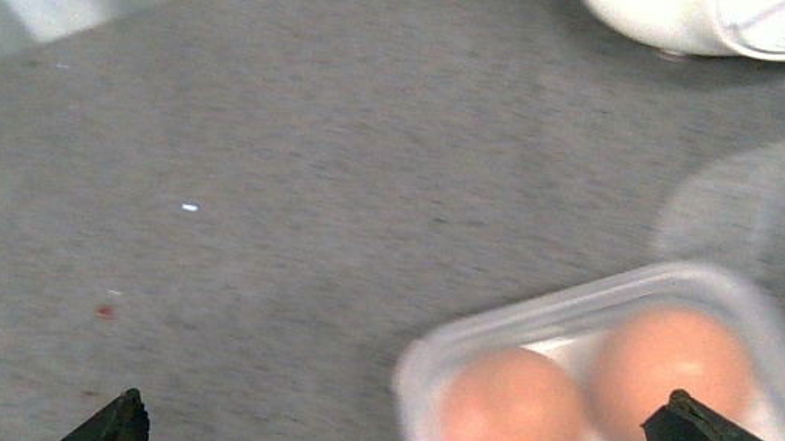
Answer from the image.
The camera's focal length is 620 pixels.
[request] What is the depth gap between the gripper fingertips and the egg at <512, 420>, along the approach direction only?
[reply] Estimated 2.1 inches.
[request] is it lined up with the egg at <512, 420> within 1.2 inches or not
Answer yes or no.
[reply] No
